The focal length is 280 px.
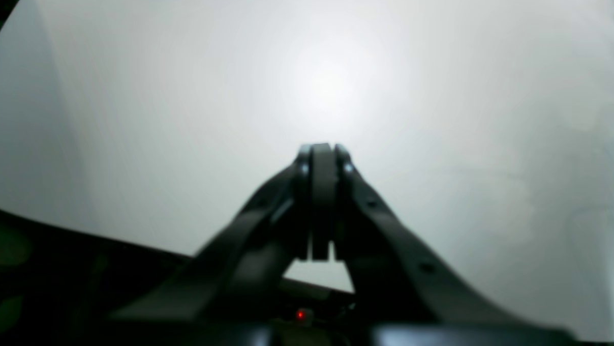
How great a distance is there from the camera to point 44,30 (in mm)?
250

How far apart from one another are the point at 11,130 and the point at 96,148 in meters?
0.071

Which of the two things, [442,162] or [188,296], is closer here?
[188,296]

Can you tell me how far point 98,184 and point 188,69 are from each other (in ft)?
0.379

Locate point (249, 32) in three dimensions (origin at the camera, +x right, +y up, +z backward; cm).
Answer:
(-5.2, 12.8, -25.6)

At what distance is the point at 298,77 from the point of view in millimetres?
244

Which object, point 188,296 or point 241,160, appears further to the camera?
point 241,160

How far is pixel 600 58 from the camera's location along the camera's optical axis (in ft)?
0.865

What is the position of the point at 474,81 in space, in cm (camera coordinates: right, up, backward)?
(15.5, 8.4, -24.9)

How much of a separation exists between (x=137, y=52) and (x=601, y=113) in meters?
0.426

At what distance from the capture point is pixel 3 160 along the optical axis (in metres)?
0.214

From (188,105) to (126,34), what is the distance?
0.307 feet

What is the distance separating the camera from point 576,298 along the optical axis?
19.7cm

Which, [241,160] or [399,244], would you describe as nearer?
[399,244]

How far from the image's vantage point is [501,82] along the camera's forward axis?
250 millimetres

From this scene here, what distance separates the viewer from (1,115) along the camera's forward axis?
225mm

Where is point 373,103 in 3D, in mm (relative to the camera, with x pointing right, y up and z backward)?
(58, 61, -239)

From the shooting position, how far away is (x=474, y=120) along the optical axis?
238mm

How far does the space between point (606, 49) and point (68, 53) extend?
1.681 feet

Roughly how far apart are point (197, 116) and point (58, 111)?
11.0 centimetres

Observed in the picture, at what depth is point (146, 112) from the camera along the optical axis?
9.04 inches
